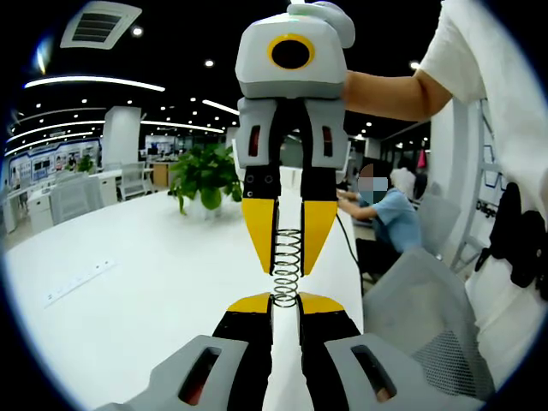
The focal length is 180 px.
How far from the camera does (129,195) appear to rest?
208.0cm

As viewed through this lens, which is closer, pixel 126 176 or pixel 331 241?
pixel 331 241

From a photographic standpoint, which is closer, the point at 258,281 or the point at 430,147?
the point at 258,281

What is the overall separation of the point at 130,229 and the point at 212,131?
6099 millimetres

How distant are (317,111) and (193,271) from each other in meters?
0.41

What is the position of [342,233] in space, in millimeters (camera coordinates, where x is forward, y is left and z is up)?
(680, -241, -96)

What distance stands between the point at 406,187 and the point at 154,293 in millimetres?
2654

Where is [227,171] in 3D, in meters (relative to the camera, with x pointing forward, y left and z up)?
(0.611, 0.188, 0.131)

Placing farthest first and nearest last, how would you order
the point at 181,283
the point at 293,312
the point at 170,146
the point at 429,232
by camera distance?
the point at 170,146
the point at 429,232
the point at 181,283
the point at 293,312

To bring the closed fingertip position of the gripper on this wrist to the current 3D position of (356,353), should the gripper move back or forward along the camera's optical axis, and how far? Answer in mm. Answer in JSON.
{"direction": "back", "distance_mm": 68}

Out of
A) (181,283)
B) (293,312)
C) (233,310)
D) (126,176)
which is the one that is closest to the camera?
(233,310)

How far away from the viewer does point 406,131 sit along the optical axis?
415.2 centimetres

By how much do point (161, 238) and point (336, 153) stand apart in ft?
1.90

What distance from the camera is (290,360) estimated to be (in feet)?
0.64

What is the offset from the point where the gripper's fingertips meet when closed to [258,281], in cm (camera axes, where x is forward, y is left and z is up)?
(26.4, 5.3, -10.3)

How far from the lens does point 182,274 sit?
35.4 cm

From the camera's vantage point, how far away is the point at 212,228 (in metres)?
0.62

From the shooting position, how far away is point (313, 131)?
11.7cm

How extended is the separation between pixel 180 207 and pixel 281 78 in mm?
690

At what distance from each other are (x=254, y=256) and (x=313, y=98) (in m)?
0.43

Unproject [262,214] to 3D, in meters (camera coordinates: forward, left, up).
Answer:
(0.110, 0.011, -0.003)

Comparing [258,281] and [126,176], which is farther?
[126,176]

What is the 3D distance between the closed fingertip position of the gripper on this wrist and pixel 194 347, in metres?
0.08

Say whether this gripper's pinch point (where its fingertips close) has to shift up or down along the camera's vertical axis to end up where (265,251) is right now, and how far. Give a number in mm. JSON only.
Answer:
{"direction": "up", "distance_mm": 33}

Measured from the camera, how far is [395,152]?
469.4 cm

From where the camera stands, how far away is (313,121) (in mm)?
118

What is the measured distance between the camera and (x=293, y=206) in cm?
97.6
